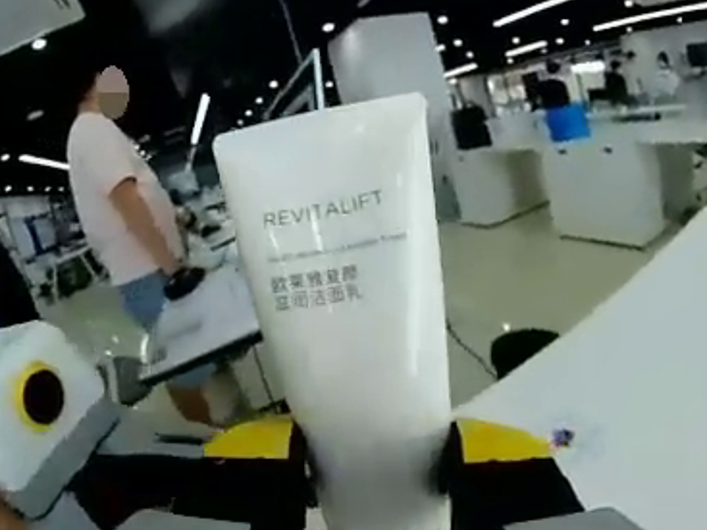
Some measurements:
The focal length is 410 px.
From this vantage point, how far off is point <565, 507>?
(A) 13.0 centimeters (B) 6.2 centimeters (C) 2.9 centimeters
(B)
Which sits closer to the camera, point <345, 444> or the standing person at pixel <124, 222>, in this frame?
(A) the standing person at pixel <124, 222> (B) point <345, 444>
(B)
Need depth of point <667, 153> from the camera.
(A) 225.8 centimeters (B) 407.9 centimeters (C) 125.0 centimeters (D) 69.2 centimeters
(A)
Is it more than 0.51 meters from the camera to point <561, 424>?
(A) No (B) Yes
(A)
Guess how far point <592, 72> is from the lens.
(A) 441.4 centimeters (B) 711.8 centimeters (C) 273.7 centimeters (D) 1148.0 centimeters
(A)
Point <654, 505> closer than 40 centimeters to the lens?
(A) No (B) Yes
(B)
